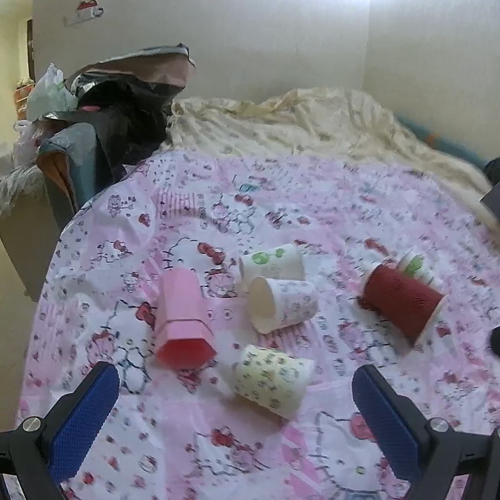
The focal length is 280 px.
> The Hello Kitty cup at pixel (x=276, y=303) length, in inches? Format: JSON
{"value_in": 3.6}
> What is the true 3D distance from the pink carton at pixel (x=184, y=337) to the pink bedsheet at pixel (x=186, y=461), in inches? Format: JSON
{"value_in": 5.0}
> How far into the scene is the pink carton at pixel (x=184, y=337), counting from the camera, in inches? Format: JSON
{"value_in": 10.8}
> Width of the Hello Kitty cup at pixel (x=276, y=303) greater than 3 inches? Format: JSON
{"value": false}
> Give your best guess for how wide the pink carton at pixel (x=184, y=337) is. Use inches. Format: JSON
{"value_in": 2.3}
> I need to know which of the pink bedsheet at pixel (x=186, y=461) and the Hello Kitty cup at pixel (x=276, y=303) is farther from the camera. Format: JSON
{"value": "Hello Kitty cup"}
